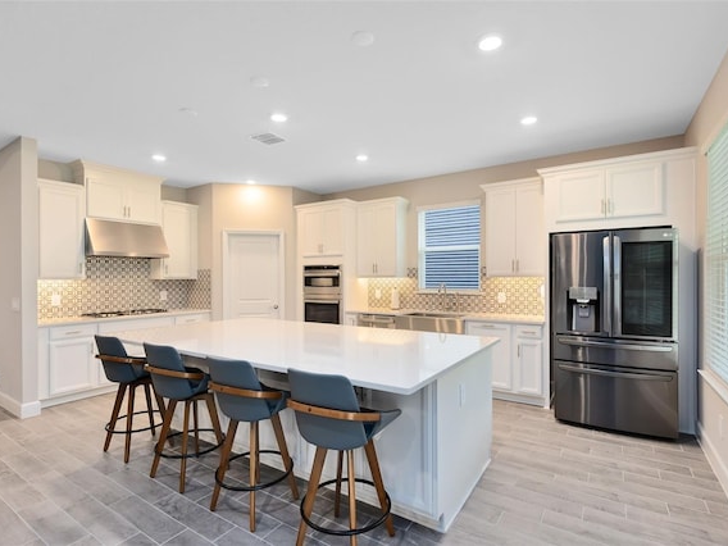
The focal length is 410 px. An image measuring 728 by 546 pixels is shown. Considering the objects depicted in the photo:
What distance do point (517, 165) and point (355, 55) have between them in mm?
2948

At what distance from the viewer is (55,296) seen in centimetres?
473

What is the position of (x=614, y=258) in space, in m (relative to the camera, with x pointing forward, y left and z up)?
(3.53, -2.14, 0.13)

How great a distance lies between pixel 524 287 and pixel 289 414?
3.25 m

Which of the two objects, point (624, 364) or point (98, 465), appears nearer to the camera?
point (98, 465)

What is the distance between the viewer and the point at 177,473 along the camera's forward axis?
281 cm

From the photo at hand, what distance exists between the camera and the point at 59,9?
81.9 inches

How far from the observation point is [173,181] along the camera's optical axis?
224 inches

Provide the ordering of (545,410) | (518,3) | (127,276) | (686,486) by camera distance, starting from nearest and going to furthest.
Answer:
(518,3), (686,486), (545,410), (127,276)

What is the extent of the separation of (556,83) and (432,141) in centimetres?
139

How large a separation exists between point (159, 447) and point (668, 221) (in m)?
4.36

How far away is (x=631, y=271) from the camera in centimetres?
351

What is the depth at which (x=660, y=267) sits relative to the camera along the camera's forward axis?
11.2ft

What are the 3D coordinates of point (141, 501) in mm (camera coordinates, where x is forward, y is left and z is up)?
(2474, 1339, -1377)

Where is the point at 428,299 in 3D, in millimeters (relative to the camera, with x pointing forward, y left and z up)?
(5483, -860, -350)

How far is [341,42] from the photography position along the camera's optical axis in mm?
2388

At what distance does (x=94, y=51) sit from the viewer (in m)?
2.45

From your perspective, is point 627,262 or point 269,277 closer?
point 627,262

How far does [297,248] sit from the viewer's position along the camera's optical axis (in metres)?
5.98

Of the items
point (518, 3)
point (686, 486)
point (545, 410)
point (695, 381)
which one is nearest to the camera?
point (518, 3)

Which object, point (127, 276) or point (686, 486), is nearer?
point (686, 486)

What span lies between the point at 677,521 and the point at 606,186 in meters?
2.66

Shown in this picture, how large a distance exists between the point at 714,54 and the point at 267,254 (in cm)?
503
